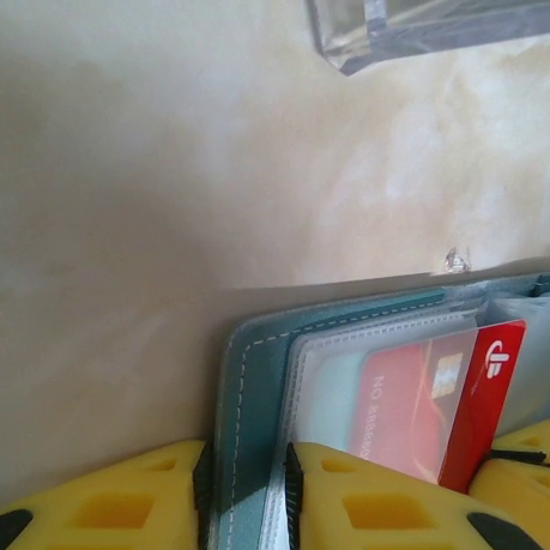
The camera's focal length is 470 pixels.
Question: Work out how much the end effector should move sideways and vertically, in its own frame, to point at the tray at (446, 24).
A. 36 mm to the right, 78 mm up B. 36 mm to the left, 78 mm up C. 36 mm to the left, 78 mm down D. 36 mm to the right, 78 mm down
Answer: A. 36 mm to the right, 78 mm up

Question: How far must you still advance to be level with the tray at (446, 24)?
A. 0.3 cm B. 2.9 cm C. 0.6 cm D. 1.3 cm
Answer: B. 2.9 cm

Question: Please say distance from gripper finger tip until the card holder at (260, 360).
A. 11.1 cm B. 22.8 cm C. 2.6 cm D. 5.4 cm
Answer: C. 2.6 cm

